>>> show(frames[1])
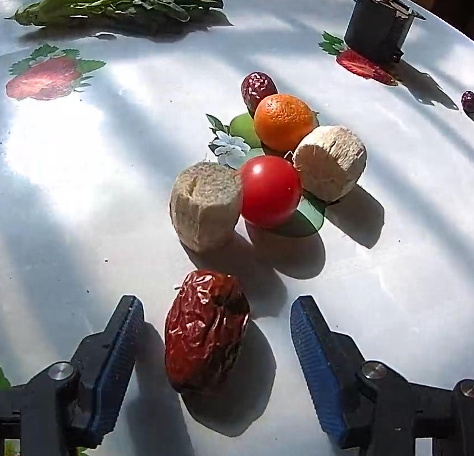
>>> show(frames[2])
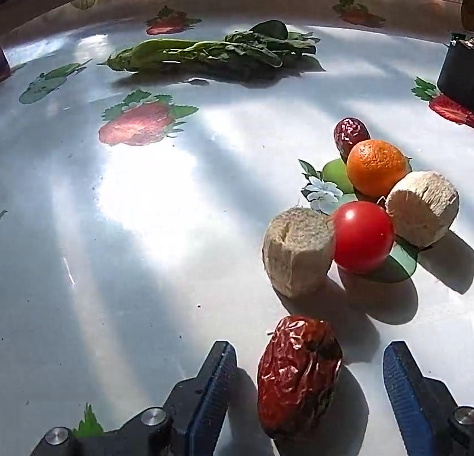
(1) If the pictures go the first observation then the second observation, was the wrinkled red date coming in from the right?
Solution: no
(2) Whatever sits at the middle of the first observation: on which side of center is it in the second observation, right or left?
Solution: right
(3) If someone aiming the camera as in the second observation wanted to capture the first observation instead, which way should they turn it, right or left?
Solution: right
